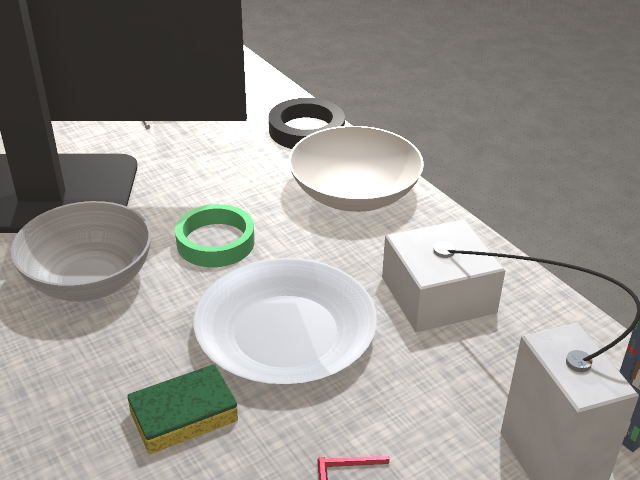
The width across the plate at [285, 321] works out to 19.2 cm.
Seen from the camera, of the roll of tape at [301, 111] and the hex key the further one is the roll of tape.
